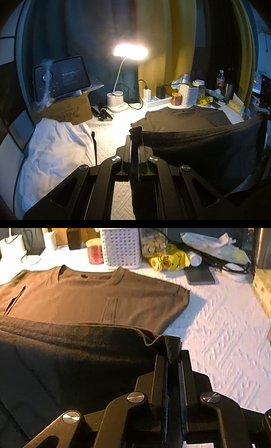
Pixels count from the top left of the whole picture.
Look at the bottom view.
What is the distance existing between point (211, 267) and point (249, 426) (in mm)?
499

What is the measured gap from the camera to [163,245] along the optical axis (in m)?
0.471

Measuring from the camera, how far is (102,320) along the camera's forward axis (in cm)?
38.4

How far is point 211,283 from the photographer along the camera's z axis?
44.2 cm

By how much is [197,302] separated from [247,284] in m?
0.150

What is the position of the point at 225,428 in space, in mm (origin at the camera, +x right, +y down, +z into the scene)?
(28, 31, 61)

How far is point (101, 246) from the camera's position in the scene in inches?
20.39

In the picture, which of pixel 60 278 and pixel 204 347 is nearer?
pixel 204 347

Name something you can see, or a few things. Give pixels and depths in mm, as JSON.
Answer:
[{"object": "T-shirt", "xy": [92, 299], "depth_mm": 432}]

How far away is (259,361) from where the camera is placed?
0.942ft

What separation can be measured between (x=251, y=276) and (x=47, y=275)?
53.0 centimetres

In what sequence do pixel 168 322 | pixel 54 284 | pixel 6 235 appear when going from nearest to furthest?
1. pixel 168 322
2. pixel 54 284
3. pixel 6 235

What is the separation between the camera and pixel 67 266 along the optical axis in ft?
1.770

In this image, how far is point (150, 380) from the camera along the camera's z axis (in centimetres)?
9.7

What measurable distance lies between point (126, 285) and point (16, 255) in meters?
0.455

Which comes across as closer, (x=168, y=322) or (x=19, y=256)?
(x=168, y=322)

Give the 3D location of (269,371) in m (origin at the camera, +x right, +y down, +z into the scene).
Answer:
(0.199, 0.059, 0.271)

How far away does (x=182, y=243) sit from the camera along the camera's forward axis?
48.3 centimetres
